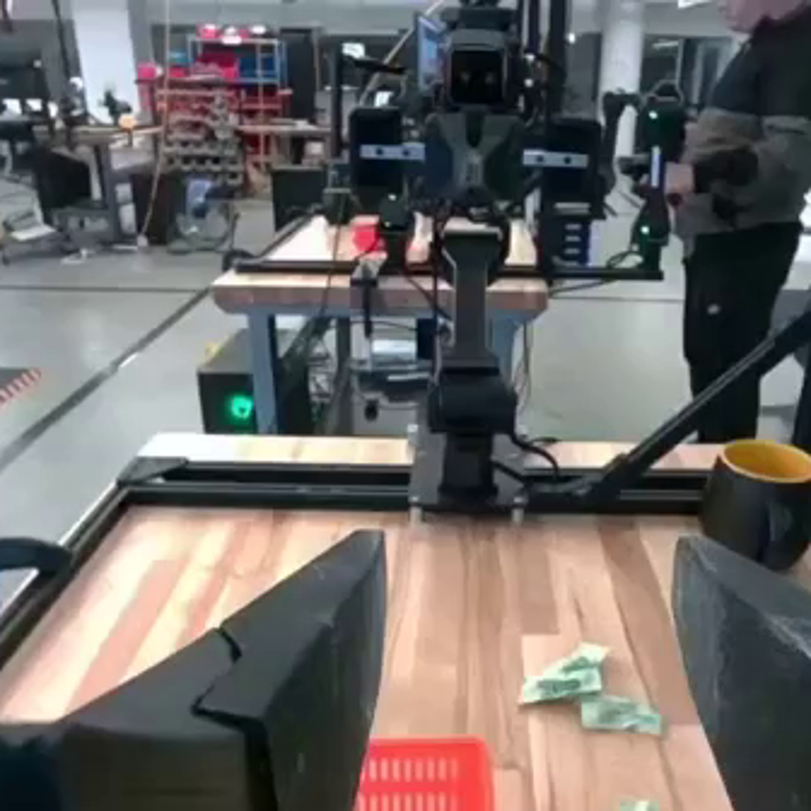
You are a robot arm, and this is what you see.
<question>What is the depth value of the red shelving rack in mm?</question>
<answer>The depth is 4392 mm.</answer>
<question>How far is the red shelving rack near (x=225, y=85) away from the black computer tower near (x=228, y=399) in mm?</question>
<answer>Roughly 2902 mm in a straight line.</answer>
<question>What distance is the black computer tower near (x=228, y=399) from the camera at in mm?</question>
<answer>It's roughly 2299 mm from the lens.</answer>
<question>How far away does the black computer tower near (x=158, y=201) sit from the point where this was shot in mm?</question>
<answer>Depth: 4857 mm.</answer>
